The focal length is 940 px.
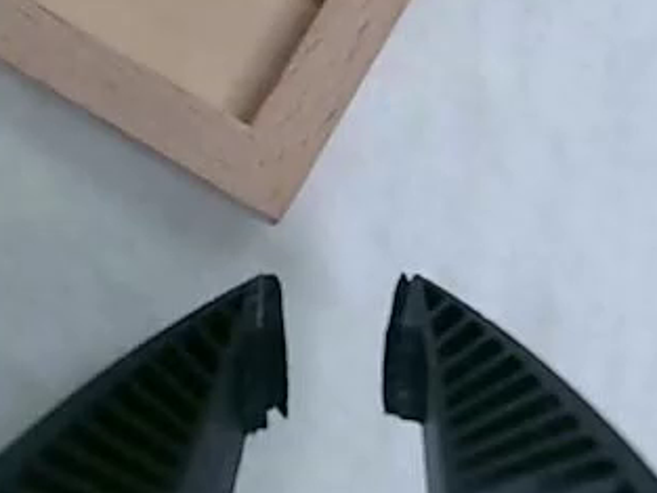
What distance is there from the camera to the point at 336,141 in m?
0.141

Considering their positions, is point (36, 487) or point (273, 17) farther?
point (273, 17)

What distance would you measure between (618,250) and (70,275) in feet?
0.276

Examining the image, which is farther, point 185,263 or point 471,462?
point 185,263

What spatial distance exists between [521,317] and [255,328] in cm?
5.0

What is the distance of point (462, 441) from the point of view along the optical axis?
98 millimetres

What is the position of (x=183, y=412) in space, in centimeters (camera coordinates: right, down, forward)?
(-1.6, 1.8, 10.7)

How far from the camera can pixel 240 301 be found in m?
0.123

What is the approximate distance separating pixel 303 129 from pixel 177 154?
1.7 centimetres

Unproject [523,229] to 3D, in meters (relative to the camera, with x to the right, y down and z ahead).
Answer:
(0.031, -0.003, 0.148)

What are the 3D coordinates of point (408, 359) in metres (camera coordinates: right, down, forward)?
(0.010, 0.014, 0.118)

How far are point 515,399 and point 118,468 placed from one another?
0.042 m

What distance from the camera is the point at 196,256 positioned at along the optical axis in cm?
13.8

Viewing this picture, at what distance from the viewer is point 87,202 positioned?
0.440 ft

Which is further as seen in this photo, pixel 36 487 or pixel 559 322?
pixel 559 322

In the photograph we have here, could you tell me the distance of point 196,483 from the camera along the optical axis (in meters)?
0.101

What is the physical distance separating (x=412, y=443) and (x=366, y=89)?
2.13 inches

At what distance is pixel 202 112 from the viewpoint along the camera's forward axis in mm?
124

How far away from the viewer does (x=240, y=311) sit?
12.2cm

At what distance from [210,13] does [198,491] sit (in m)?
0.066

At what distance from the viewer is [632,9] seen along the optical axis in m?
0.150
